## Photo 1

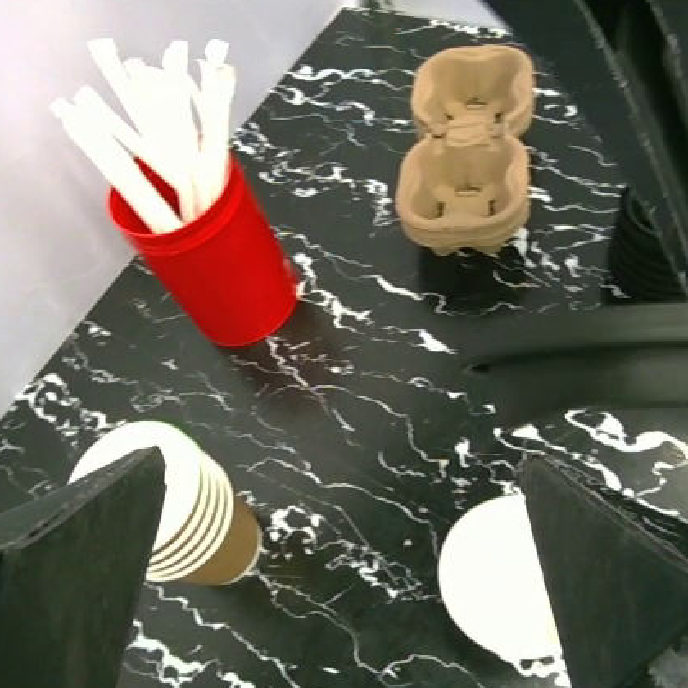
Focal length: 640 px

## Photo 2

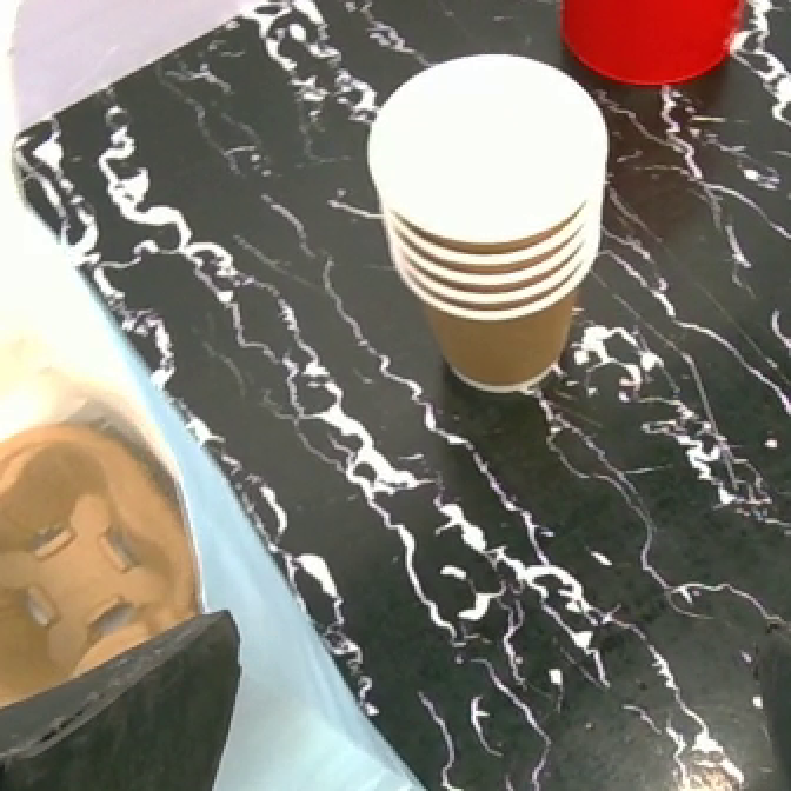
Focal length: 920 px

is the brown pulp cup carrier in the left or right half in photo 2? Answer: left
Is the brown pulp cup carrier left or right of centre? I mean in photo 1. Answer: right
